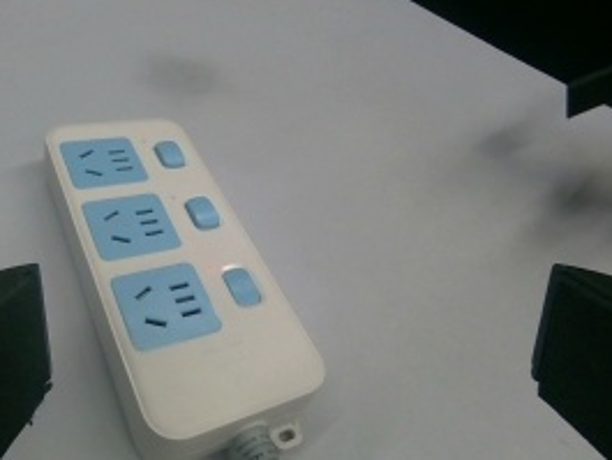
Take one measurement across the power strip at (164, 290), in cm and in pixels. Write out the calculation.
True size ≈ 7.2 cm
Opposite edges: (94, 314), (260, 259)
Size in the image = √((260 − 94)² + (314 − 259)²) = 175 px
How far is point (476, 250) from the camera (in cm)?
30.5
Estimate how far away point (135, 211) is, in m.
0.218
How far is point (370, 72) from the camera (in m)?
0.433
